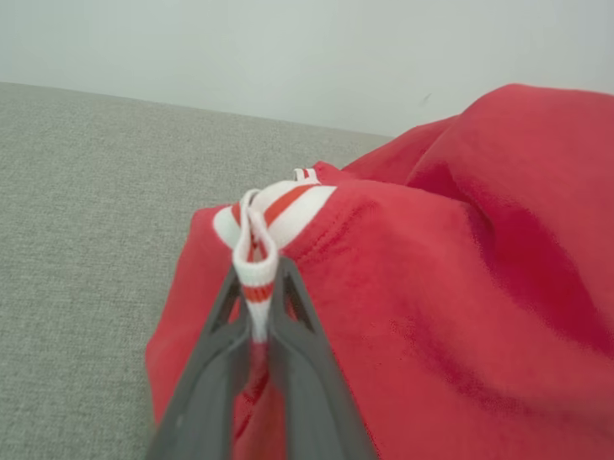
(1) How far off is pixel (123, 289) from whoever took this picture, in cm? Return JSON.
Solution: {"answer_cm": 17.5}
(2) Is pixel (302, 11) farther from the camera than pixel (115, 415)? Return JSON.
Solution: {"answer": true}
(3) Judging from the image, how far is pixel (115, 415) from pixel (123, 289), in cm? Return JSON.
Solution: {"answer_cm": 5.9}
